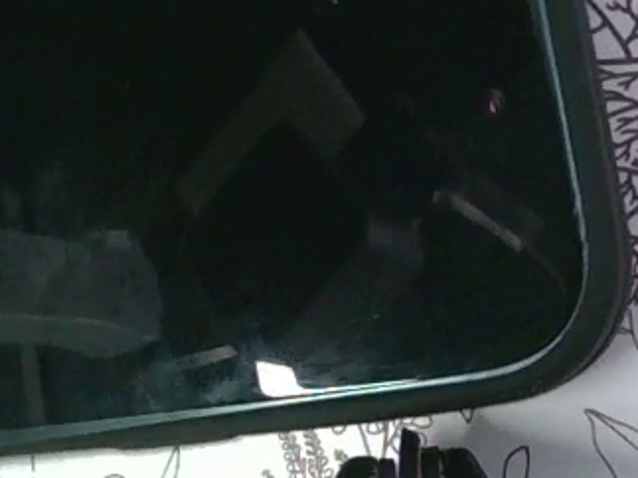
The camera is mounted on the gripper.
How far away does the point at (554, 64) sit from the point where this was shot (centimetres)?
approximately 9.0 cm

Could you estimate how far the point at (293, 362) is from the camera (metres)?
approximately 0.105 m

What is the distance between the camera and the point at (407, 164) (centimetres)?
approximately 9.8 cm

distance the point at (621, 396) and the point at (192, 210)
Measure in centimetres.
approximately 5.8 cm

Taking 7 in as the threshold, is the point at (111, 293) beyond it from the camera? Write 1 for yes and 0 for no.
0

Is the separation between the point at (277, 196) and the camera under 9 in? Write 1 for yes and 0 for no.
1

